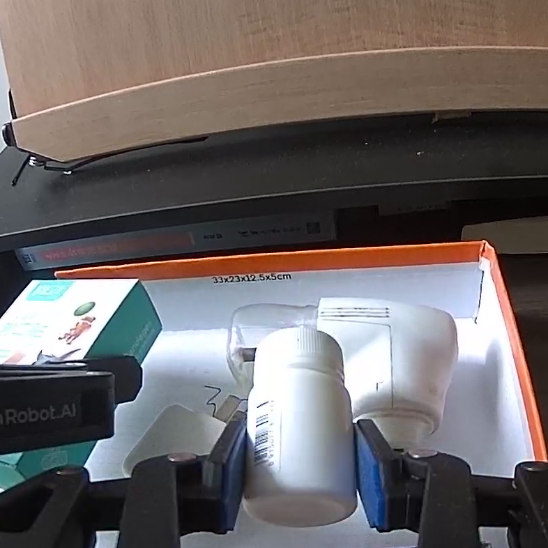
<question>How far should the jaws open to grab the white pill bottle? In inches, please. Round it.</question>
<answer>about 1 inch</answer>
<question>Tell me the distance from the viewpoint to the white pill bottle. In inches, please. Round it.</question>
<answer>about 5 inches</answer>
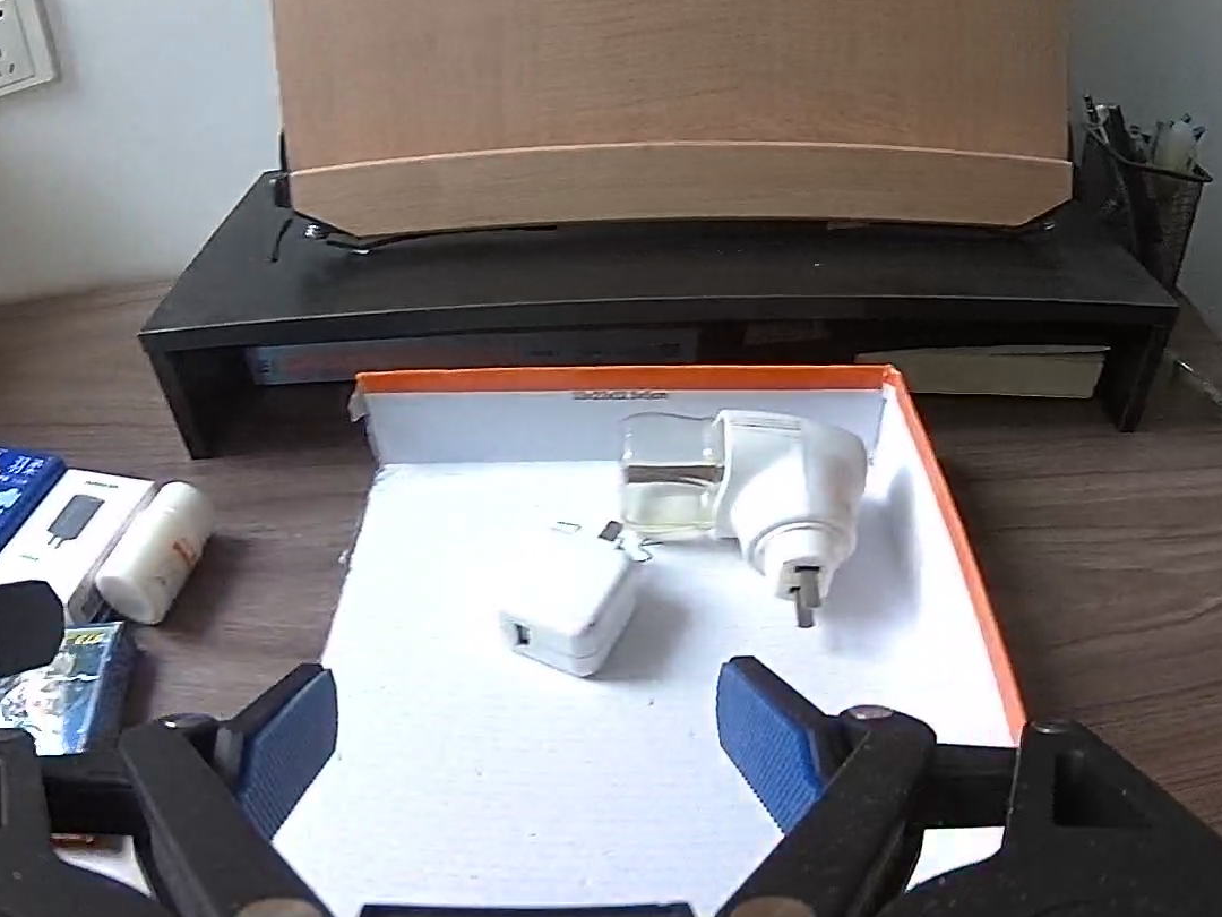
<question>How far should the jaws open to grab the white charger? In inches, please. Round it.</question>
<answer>about 2 inches</answer>
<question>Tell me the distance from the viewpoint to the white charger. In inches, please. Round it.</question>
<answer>about 11 inches</answer>
